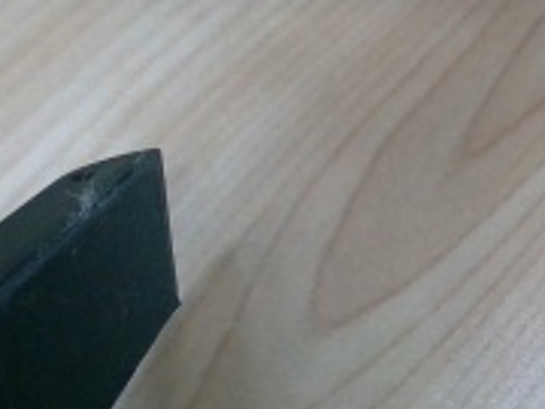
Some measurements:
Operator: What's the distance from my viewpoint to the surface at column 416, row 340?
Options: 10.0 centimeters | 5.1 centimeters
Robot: 10.0 centimeters
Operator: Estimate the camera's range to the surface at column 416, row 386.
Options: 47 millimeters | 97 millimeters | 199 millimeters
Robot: 97 millimeters
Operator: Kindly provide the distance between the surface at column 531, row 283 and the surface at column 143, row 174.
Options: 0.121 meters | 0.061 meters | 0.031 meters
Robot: 0.061 meters
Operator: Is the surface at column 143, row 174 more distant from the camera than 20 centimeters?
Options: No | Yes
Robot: No
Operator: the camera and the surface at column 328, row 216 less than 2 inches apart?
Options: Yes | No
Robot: No
